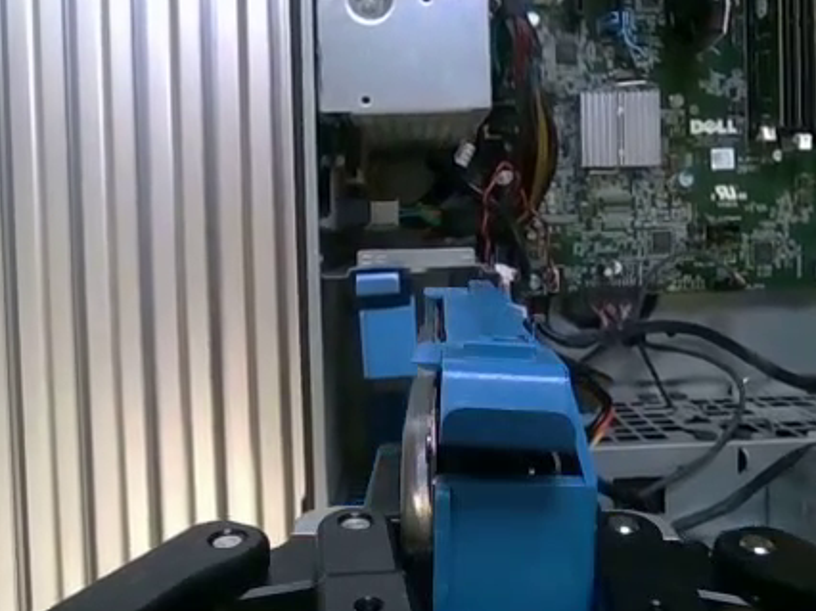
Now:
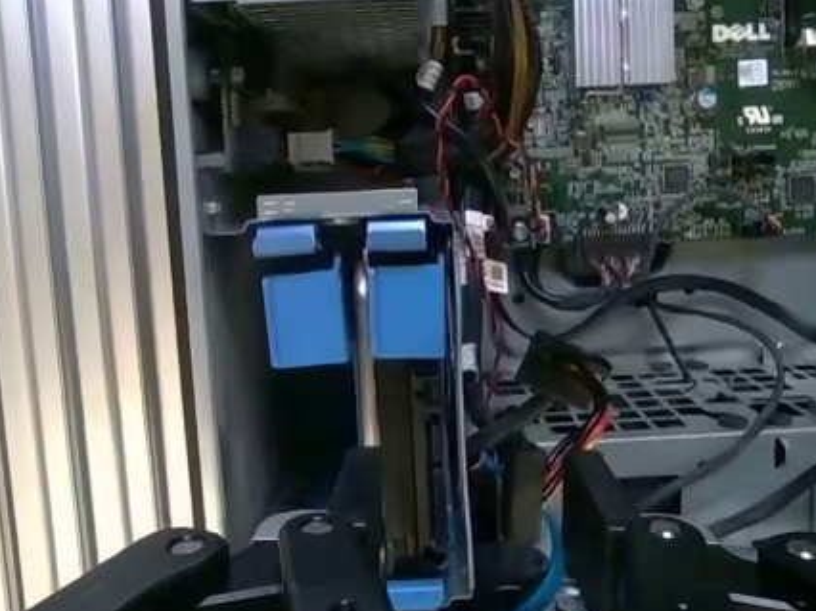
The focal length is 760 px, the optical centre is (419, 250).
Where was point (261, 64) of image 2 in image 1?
[354, 151]
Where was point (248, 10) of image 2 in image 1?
[357, 117]
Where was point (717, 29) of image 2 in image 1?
[694, 123]
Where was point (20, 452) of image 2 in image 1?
[104, 460]
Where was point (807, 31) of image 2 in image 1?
[764, 128]
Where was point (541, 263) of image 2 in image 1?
[550, 308]
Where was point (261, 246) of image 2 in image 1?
[360, 287]
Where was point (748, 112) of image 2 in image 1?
[718, 190]
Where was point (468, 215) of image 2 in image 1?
[497, 268]
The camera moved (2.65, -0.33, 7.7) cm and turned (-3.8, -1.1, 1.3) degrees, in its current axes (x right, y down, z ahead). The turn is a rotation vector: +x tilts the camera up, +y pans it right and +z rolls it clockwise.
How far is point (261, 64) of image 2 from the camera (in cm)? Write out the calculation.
In image 1: (354, 151)
Lens distortion: small
Corrected for the turn = (354, 151) rotated by (3.8, 1.1, -1.3) degrees = (365, 101)
Disparity in x = 365 - 261 = 104 px
Pixels from centre = 365 - 419 = -54 px
Depth = (focal length * move right - pixels from centre * move ahead) / disparity = (760 * 2.65 - (-54) * 7.7) / 104 = (2014 - (-415.8)) / 104 = 2429.8 / 104 = 23.4 cm
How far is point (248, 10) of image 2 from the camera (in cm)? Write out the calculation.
In image 1: (357, 117)
Lens distortion: small
Corrected for the turn = (357, 117) rotated by (3.8, 1.1, -1.3) degrees = (367, 66)
Disparity in x = 367 - 248 = 119 px
Pixels from centre = 367 - 419 = -52 px
Depth = (focal length * move right - pixels from centre * move ahead) / disparity = (760 * 2.65 - (-52) * 7.7) / 119 = (2014 - (-400.4)) / 119 = 2414.4 / 119 = 20.3 cm
